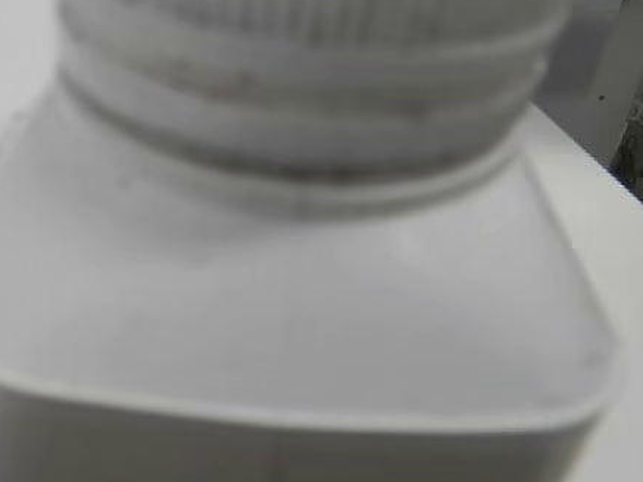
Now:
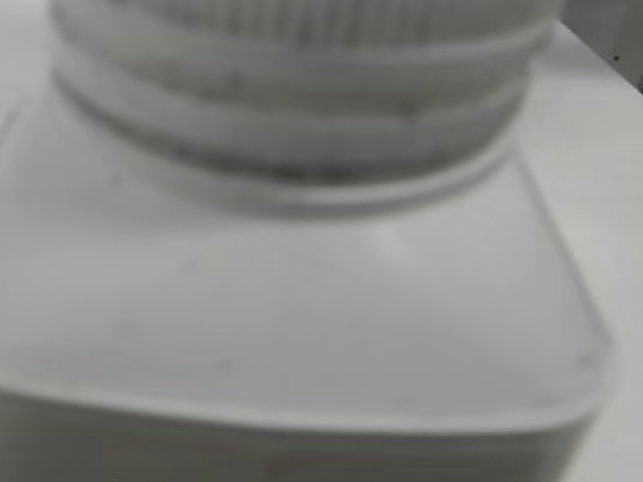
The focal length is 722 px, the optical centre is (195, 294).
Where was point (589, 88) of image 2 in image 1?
[559, 168]
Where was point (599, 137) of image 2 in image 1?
[569, 217]
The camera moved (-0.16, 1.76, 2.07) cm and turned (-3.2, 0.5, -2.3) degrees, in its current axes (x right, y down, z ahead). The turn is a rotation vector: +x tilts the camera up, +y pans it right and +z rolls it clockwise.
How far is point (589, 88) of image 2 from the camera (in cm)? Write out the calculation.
In image 1: (559, 168)
Lens distortion: small
With the camera's turn undone = (559, 168) rotated by (3.2, -0.5, 2.3) degrees = (561, 141)
Shift in y = 141 - 88 = 53 px
Pixels from centre = 141 - 294 = -153 px
Depth = (focal length * move down - pixels from centre * move ahead) / shift = (722 * 1.76 - (-153) * 2.07) / 53 = (1270.72 - (-316.71)) / 53 = 1587.43 / 53 = 30.0 cm
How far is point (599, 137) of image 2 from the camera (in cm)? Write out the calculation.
In image 1: (569, 217)
Lens distortion: small
With the camera's turn undone = (569, 217) rotated by (3.2, -0.5, 2.3) degrees = (567, 191)
Shift in y = 191 - 137 = 54 px
Pixels from centre = 191 - 294 = -103 px
Depth = (focal length * move down - pixels from centre * move ahead) / shift = (722 * 1.76 - (-103) * 2.07) / 54 = (1270.72 - (-213.21)) / 54 = 1483.93 / 54 = 27.5 cm
